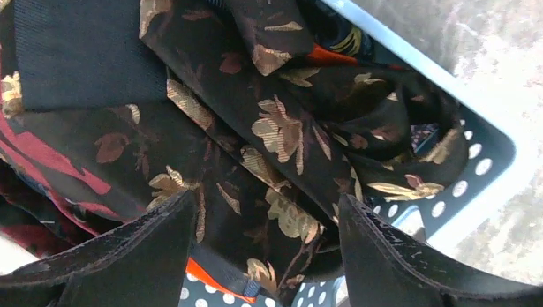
[request] does the spot at (62,261) sit closer to the lens than the spot at (96,88) does
[reply] Yes.
[request] distance camera the spot at (3,233)
[inches] Use a full sentence.
[reply] The spot at (3,233) is at a depth of 8.9 in.
[request] How far does the spot at (96,88) sit from the spot at (62,261)? [inches] Use a full sentence.
[reply] Measured in 3D, the distance from the spot at (62,261) to the spot at (96,88) is 3.7 in.
[request] How do the spot at (285,298) and the spot at (177,50) compare, which is closer to the camera? Use a full sentence.
[reply] Looking at the spot at (285,298) and the spot at (177,50), what sits nearer the lens is the spot at (177,50).
[request] From where this photo was taken, how far away is the spot at (174,30)? [inches] Use a full sentence.
[reply] The camera sees the spot at (174,30) at a depth of 5.9 in.
[request] Estimate depth: the spot at (352,93). [inches] Use a full sentence.
[reply] Along the camera's viewing axis, the spot at (352,93) is 6.7 in out.
